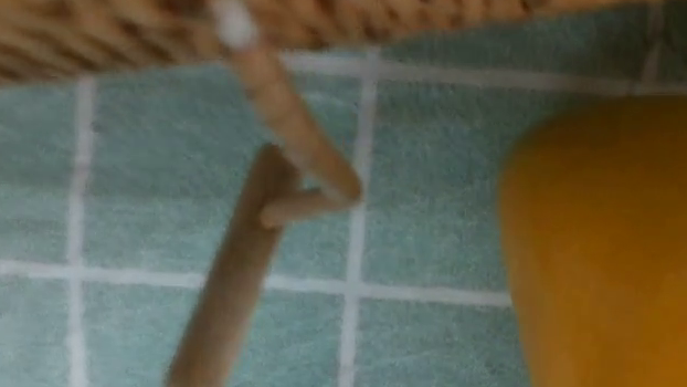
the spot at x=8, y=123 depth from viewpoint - 19 centimeters
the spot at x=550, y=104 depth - 18 centimeters
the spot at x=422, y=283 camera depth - 19 centimeters
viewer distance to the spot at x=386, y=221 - 18 centimeters
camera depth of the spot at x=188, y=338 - 14 centimeters
